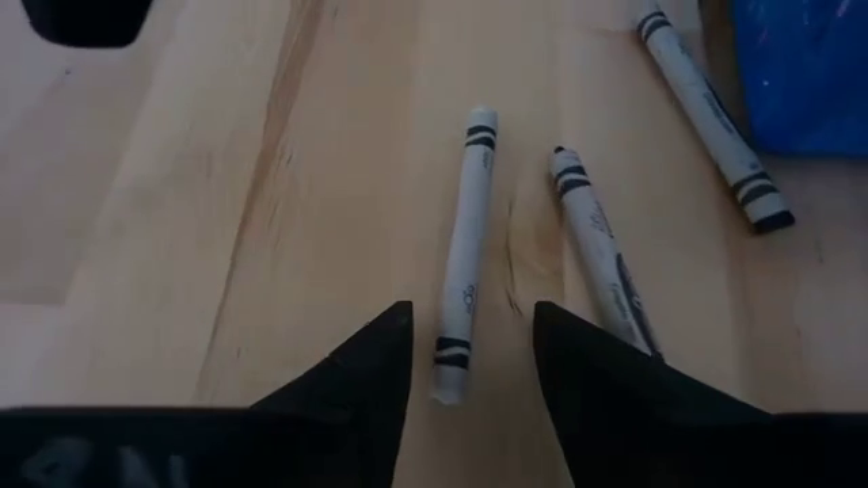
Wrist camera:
the silvery-grey crayon at (475, 190) depth estimate ... 4.7 inches
